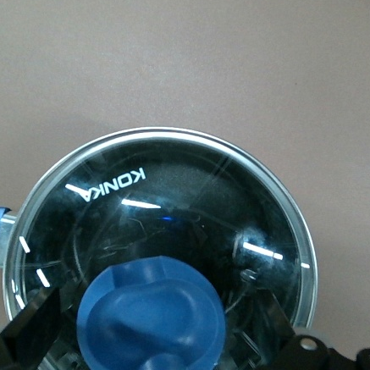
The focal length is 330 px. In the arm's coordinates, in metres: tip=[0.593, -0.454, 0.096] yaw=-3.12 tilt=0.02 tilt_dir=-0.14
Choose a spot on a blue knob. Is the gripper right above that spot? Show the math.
Blue knob: pixel (151, 315)
Spot straight below the gripper: (157, 294)
Offset right in the picture ~ -0.001 m
Offset up in the picture ~ 0.006 m (measured in the arm's xy plane; from this camera angle, the point appears below the landing spot)
Picture right, in the arm's axes = (cos(yaw), sin(yaw)) = (cos(-3.12), sin(-3.12)) = (-1.000, -0.022)
Picture up, in the arm's axes = (-sin(yaw), cos(yaw)) = (0.022, -1.000)
Move = offset right * picture right + offset up * picture up = -0.001 * (-1.000, -0.022) + 0.006 * (0.022, -1.000) = (0.001, -0.006) m
Goal = tip + move = (0.593, -0.454) + (0.001, -0.006) = (0.594, -0.460) m
Distance to move = sqrt(0.001**2 + (-0.006)**2) = 0.006 m
Lined up (within 0.02 m)? 0.006 < 0.02, so yes
